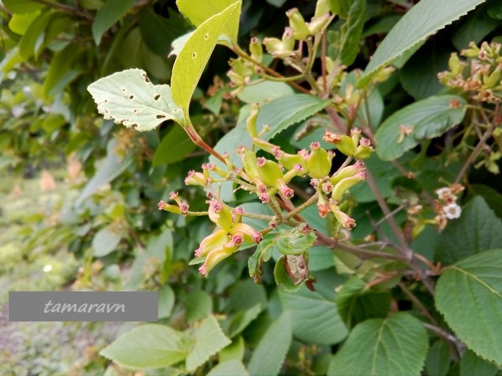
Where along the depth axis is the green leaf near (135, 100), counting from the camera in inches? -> ~7.2 inches
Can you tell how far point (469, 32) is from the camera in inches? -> ~10.6 inches
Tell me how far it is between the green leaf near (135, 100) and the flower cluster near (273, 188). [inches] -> ~2.2 inches
